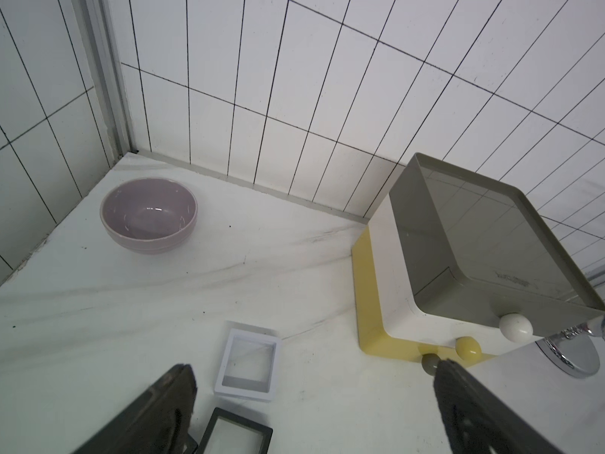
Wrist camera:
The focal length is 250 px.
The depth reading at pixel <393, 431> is 332mm.
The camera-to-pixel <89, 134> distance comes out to 436mm.
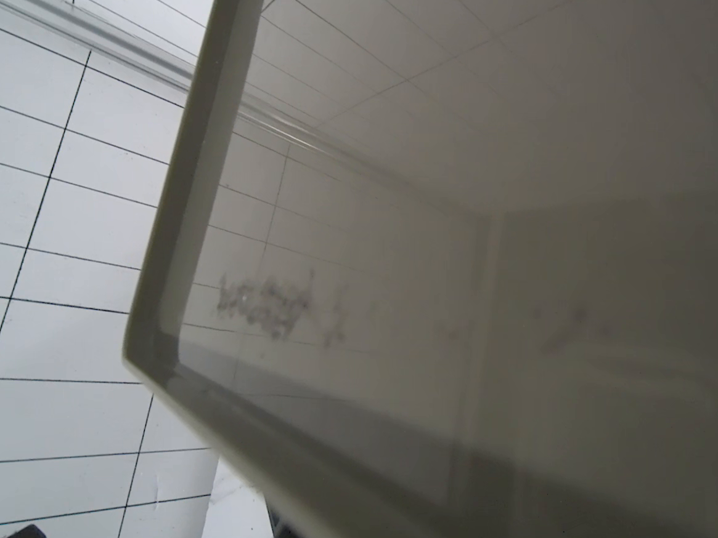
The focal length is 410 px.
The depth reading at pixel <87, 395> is 561mm.
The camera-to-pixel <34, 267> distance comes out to 535mm.
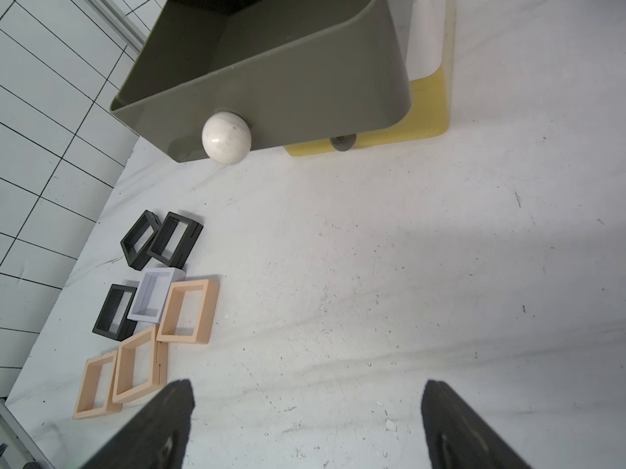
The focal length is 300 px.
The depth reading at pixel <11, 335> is 516mm.
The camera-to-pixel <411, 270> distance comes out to 269mm.
